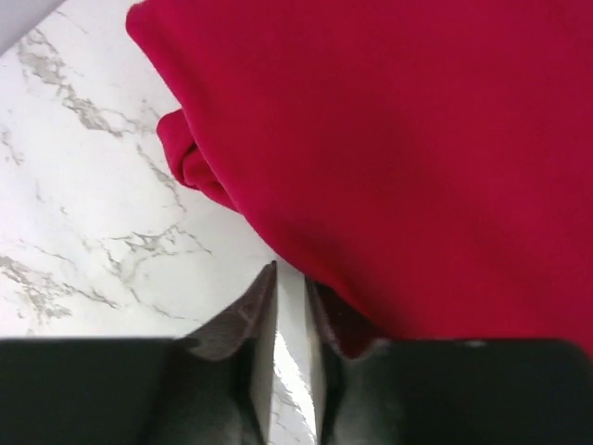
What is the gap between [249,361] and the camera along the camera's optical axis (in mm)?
61

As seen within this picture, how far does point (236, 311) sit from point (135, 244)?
0.324 ft

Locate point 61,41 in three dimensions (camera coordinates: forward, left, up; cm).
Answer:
(16.8, 10.9, 8.5)

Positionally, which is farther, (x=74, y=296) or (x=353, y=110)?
(x=74, y=296)

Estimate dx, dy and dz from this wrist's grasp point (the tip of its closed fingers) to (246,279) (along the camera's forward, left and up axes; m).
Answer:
(0.014, 0.020, -0.004)

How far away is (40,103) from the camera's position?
174 mm

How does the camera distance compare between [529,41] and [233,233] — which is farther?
[233,233]

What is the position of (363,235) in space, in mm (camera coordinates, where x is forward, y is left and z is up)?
(131, -25, -4)

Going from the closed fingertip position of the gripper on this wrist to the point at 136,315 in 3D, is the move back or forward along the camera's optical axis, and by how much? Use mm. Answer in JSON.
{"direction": "forward", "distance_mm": 28}

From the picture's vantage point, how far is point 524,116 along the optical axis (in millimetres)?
121

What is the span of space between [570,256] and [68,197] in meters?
0.215

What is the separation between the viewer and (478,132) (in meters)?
0.124

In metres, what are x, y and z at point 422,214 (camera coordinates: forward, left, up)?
(0.129, -0.046, 0.003)

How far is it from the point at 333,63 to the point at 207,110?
0.049m

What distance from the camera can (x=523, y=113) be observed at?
0.398 ft

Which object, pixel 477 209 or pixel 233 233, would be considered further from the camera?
pixel 233 233

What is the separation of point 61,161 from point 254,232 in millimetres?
104

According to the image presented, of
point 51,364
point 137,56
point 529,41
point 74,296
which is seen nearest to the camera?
point 51,364

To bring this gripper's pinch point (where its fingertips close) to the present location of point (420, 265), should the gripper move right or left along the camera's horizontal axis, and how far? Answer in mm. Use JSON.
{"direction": "right", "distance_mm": 47}

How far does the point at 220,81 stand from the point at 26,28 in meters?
0.112

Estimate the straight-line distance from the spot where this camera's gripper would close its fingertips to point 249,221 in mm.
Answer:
30

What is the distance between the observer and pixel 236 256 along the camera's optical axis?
162mm

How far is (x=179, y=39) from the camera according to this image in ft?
0.430

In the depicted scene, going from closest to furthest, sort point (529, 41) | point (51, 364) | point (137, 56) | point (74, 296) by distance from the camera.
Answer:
point (51, 364) < point (529, 41) < point (137, 56) < point (74, 296)

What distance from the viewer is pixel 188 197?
6.45 inches

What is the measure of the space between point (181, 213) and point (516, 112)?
0.139 m

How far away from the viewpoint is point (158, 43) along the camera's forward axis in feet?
0.434
